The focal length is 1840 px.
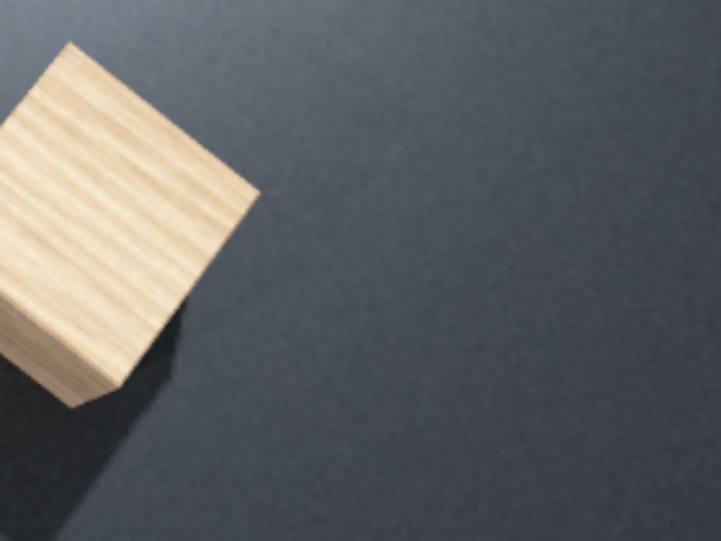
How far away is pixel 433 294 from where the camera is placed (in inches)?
12.31

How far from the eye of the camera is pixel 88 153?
0.850 feet

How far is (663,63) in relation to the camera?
335 millimetres

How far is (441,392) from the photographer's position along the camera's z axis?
1.018 feet

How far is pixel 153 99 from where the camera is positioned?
0.301 m

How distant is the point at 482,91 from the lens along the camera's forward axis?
0.322m
